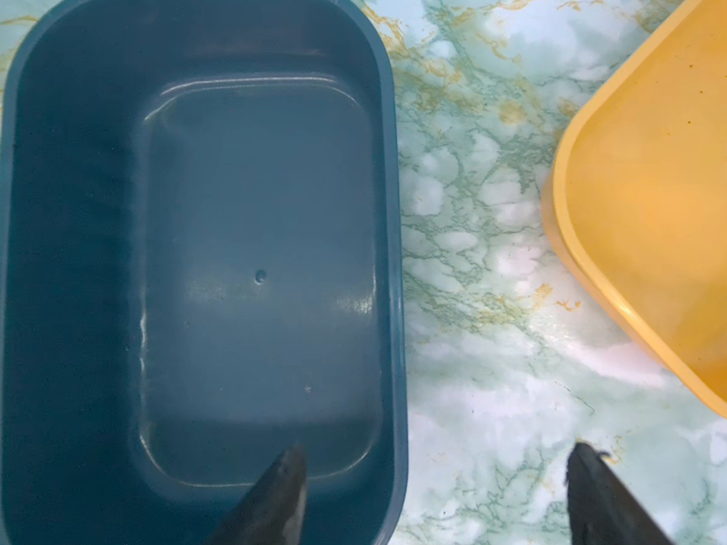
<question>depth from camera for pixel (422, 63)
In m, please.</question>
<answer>Maybe 0.237 m.</answer>
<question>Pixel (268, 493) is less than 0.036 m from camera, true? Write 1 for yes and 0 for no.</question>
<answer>0</answer>
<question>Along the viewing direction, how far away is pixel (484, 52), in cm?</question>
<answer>It's about 23.2 cm away.</answer>
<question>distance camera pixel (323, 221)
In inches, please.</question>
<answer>Approximately 9.5 in.</answer>
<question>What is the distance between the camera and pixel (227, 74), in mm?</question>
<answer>Maybe 246 mm.</answer>
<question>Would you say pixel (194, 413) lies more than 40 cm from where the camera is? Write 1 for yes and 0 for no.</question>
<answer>0</answer>
